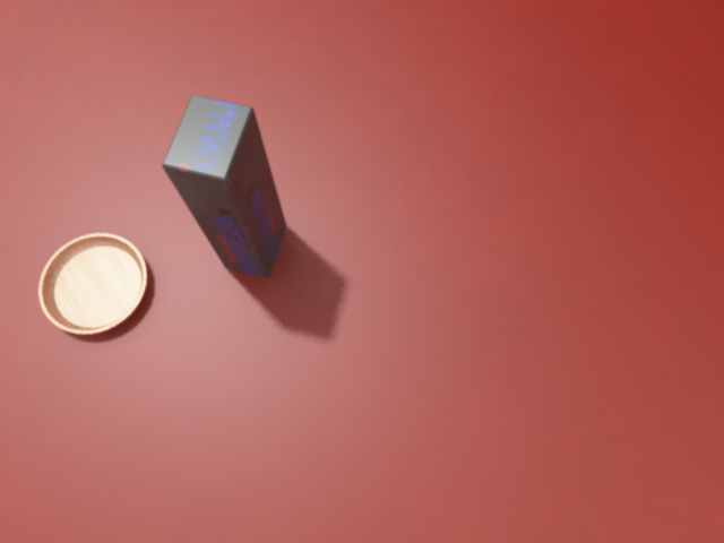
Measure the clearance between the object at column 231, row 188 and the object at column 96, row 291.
Roughly 43mm

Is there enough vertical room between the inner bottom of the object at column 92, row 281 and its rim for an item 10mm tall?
Nope

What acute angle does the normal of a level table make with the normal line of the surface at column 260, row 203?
Roughly 90 deg

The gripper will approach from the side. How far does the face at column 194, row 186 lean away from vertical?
Roughly 0 deg

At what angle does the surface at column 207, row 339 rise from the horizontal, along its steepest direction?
Roughly 0 deg

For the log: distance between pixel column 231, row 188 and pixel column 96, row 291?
Roughly 147mm

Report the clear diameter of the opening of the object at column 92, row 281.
Roughly 57mm

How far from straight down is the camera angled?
Roughly 20 deg

